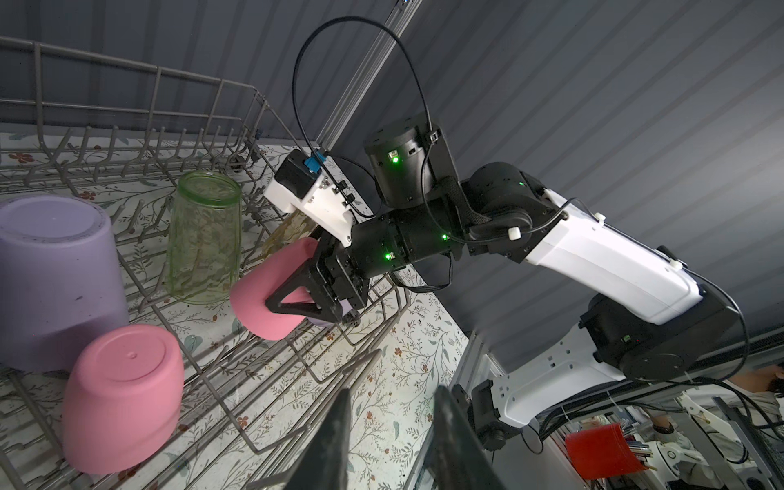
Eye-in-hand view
<question>Robot, how far are your fingertips from the pink cup @ column 123, row 388 (mm)? Just the number.</question>
<answer>223</answer>
